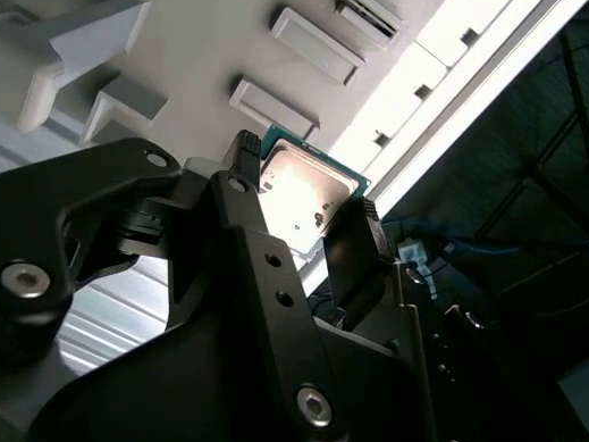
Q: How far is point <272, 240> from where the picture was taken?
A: Roughly 9.5cm from the viewpoint.
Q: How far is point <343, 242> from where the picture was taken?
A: Roughly 14.9cm from the viewpoint.
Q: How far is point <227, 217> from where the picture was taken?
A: Roughly 9.7cm from the viewpoint.
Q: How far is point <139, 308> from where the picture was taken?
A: Roughly 38.9cm from the viewpoint.
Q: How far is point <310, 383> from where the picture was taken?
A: Roughly 6.7cm from the viewpoint.
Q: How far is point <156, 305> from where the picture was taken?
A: Roughly 38.7cm from the viewpoint.
